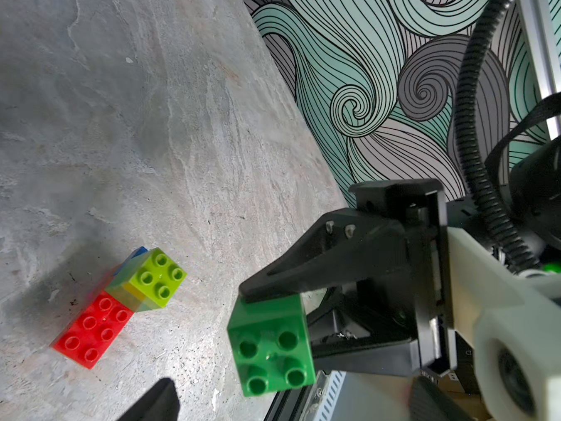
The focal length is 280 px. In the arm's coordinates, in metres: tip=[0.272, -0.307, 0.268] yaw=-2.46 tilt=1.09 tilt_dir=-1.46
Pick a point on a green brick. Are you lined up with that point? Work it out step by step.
Green brick: pixel (271, 350)
Where the gripper would land, going straight down: (233, 376)
Error right in the image ≈ 0.010 m
Error up in the image ≈ 0.009 m
Image right, in the arm's axes = (cos(yaw), sin(yaw)) = (cos(-2.46), sin(-2.46)) = (-0.777, -0.630)
Image up, in the arm's axes = (-sin(yaw), cos(yaw)) = (0.630, -0.777)
Move = error right * image right + error up * image up = 0.010 * (-0.777, -0.630) + 0.009 * (0.630, -0.777) = (-0.002, -0.013) m
Goal = tip + move = (0.272, -0.307) + (-0.002, -0.013) = (0.270, -0.320) m
Length of the move = sqrt((-0.002)^2 + (-0.013)^2) = 0.013 m
Lined up (within 0.02 m)? 0.013 < 0.02, so yes
